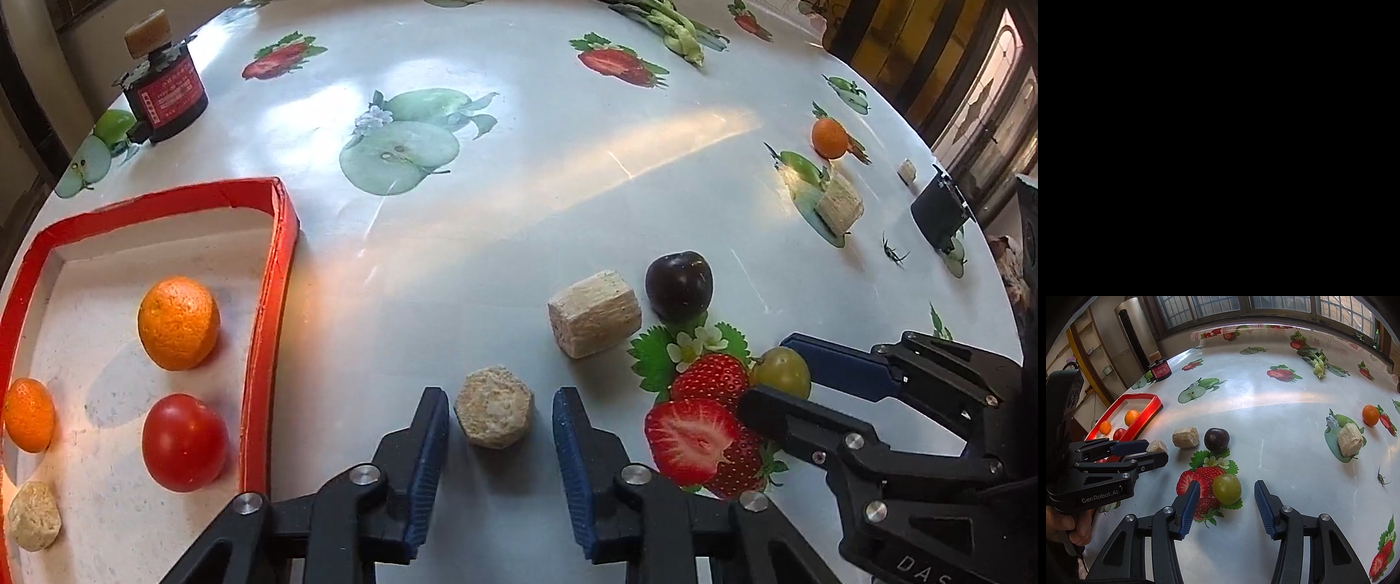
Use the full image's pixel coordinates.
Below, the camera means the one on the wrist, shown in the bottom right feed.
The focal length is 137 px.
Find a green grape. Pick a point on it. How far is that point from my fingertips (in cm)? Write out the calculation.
Where the fingertips would meet: pixel (1227, 486), depth ≈ 12.9 cm
Green grape: pixel (1227, 488), depth ≈ 11.1 cm
Forward = object depth - fingertip depth = 11.1 - 12.9 = -1.8 cm
Right of the fingertips ≈ -0.1 cm
Down from the fingertips ≈ -0.3 cm
Straight-line distance = sqrt(forward^2 + right^2 + down^2) = sqrt((-1.8)^2 + (-0.1)^2 + (-0.3)^2) = 1.8 cm
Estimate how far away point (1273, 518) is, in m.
0.07
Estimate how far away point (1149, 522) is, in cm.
6.4
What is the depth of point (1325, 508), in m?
0.10
